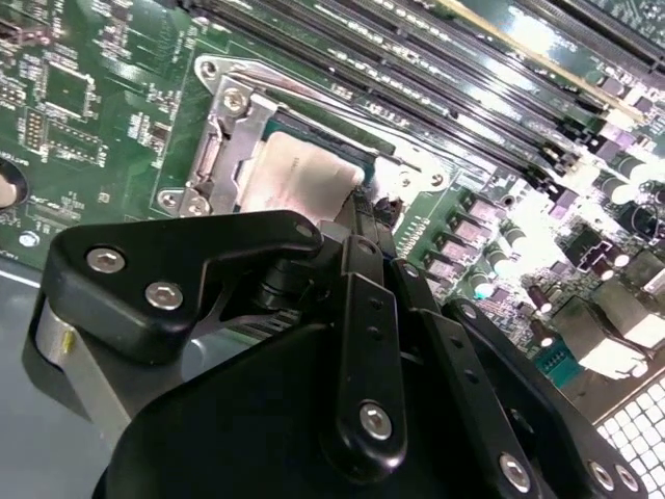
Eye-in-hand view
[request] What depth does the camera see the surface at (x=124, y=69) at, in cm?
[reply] 14.4 cm
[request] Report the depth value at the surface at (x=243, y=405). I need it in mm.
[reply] 63 mm
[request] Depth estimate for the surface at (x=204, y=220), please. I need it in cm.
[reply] 9.6 cm
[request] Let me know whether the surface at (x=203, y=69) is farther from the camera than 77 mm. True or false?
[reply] true
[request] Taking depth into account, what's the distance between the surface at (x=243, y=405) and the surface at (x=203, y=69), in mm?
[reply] 123 mm
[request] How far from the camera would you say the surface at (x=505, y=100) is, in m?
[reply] 0.145 m
